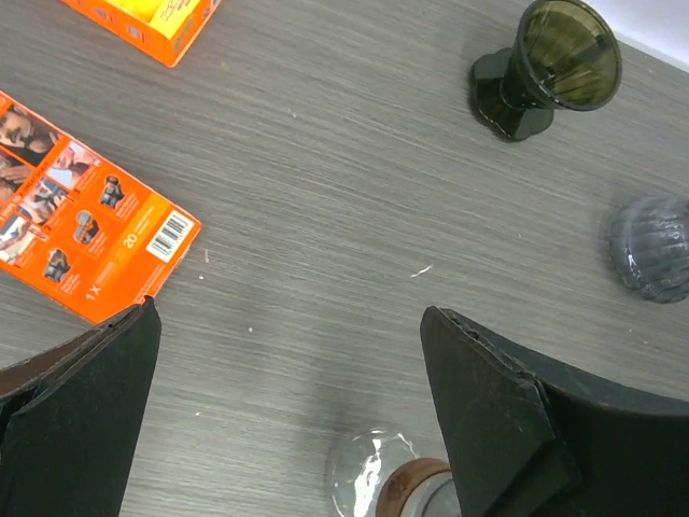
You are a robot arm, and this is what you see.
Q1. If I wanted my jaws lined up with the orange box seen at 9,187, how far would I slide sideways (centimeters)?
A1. 19.7 centimeters left

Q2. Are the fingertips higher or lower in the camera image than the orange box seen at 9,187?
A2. lower

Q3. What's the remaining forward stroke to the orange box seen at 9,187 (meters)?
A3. 0.159 meters

